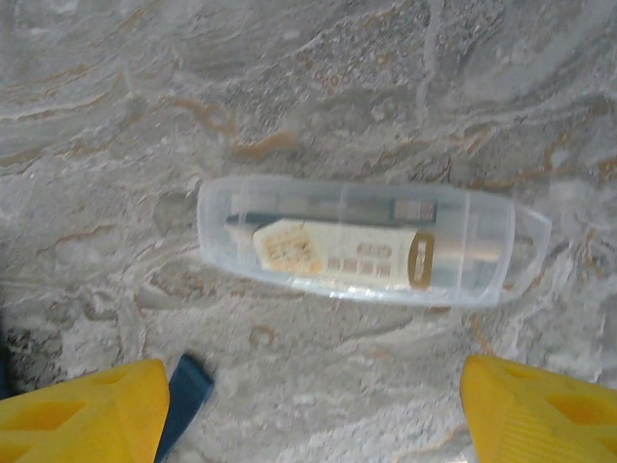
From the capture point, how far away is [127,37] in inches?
7.57

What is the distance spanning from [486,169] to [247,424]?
6.58 inches

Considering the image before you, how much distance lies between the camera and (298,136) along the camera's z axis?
169 millimetres

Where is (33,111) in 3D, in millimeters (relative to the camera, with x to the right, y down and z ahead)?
(-159, -69, 219)

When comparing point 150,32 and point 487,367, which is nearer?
point 487,367

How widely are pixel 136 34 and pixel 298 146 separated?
10.4 centimetres

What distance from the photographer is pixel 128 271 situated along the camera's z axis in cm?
21.0

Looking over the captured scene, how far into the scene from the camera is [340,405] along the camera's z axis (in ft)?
0.582

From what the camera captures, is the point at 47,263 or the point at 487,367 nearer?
the point at 487,367

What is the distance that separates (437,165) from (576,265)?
2.49 inches

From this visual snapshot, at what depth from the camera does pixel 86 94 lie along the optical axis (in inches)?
8.07

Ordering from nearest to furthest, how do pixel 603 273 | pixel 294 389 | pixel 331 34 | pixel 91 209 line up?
pixel 603 273
pixel 331 34
pixel 294 389
pixel 91 209

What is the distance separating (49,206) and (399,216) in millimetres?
203

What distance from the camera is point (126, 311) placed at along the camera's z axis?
213 millimetres

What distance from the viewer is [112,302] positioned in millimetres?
216

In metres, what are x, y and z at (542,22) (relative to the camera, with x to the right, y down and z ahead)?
(0.084, -0.075, 0.135)

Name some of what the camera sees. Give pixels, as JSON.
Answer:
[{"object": "unpacked clear case", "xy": [372, 242]}]

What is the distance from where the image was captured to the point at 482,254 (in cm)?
14.7
